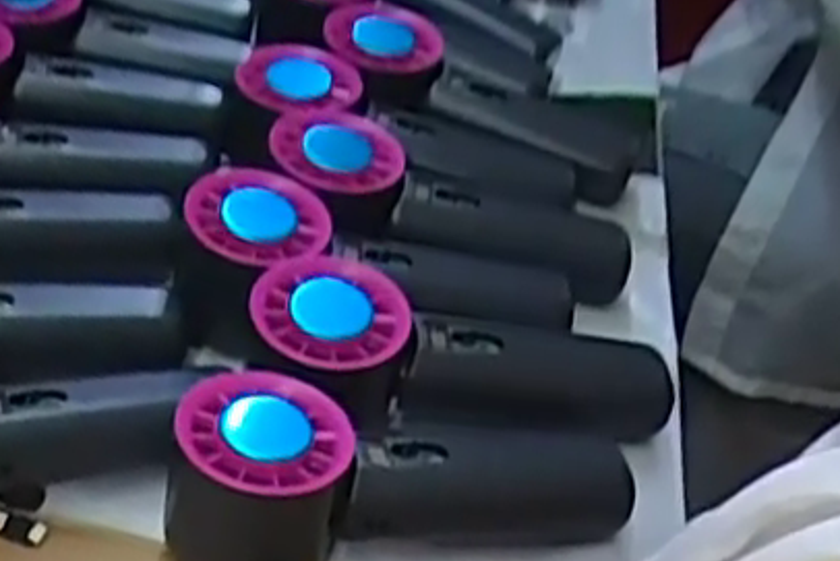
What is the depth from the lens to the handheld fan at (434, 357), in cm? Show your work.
Opposite edges: (247, 300), (667, 422)
Real size across the line of sight ≈ 16.3 cm
Size in pixels = √((667 - 247)² + (422 - 300)²) = 437 px
Focal length ≈ 1270 px
Distance = focal length · real size / size in pixels = 1270 · 16.3 / 437 = 47.4 cm
